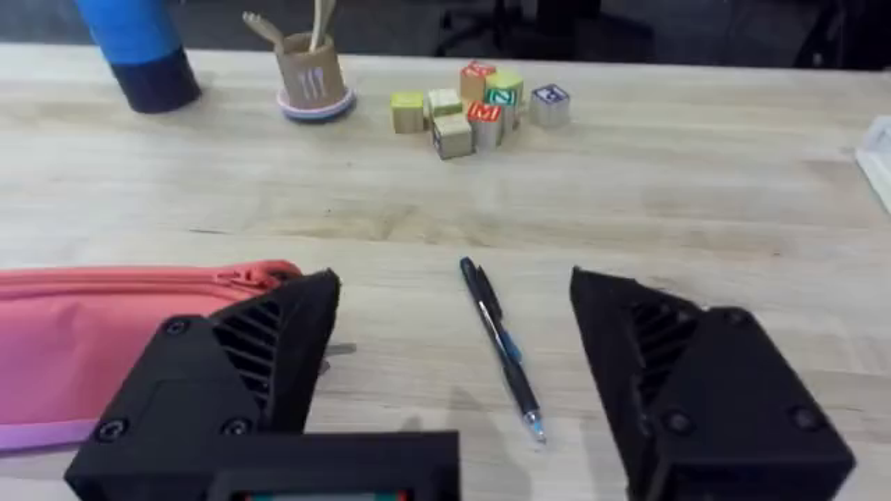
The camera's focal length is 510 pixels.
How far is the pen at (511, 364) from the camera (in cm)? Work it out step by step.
Real span: about 14.1 cm
Edge pixels: (467, 257), (544, 442)
Span in the image = sqrt((544 - 467)^2 + (442 - 257)^2) = 200 px
Distance = focal length * real span / span in the image = 510 * 14.1 / 200 = 36.0 cm
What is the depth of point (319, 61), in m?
0.494
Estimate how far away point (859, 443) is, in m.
0.297
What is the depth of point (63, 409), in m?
0.273
